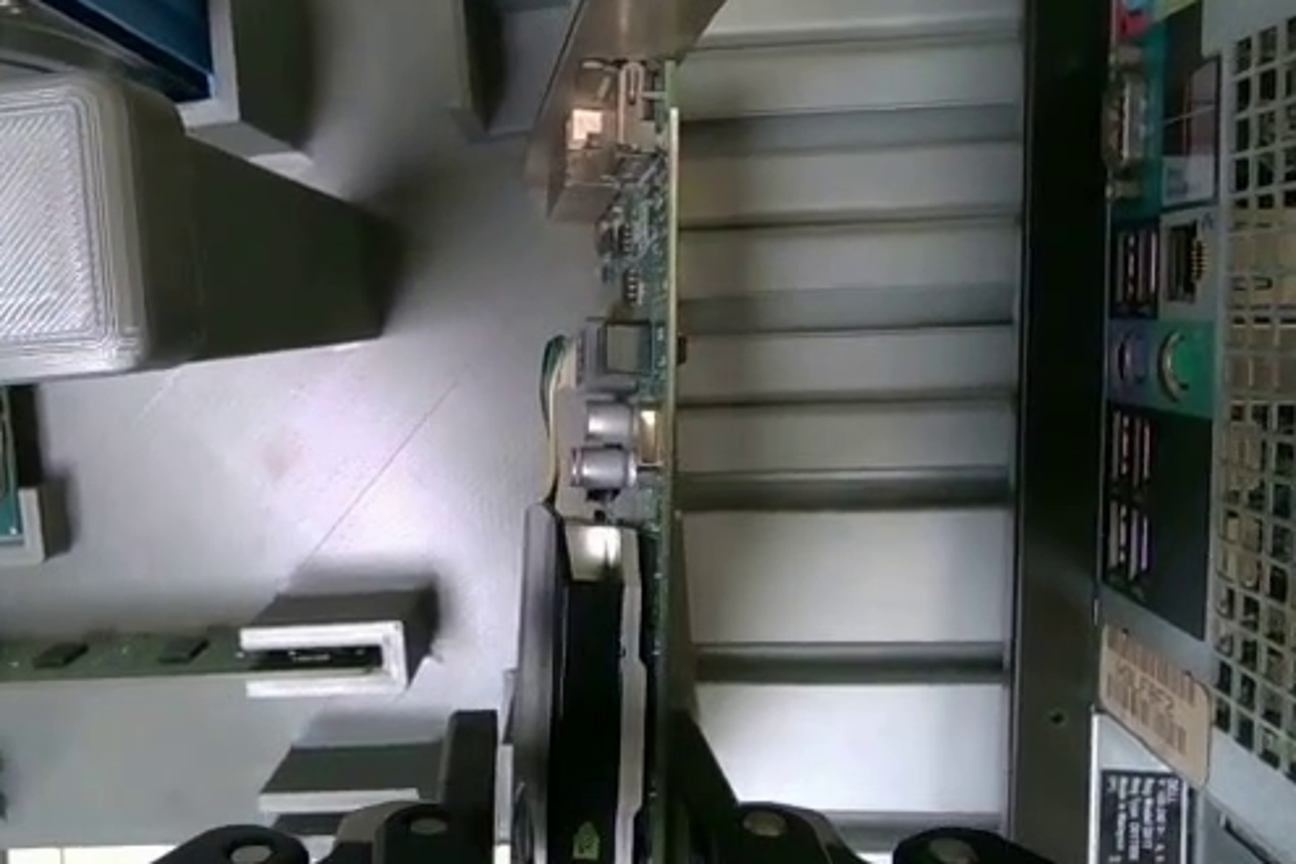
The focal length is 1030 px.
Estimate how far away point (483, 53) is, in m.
0.20
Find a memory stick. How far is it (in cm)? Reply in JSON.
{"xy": [82, 653], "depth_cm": 23.5}
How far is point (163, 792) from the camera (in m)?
0.25
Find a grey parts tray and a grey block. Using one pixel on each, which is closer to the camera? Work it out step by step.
Grey parts tray: at (318, 428), depth ~ 23.8 cm
Grey block: at (1, 218), depth ~ 9.4 cm
Comparison: 9.4 < 23.8
Closer: grey block
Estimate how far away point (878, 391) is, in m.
0.23
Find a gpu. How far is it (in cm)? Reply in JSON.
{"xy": [629, 509], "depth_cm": 13.3}
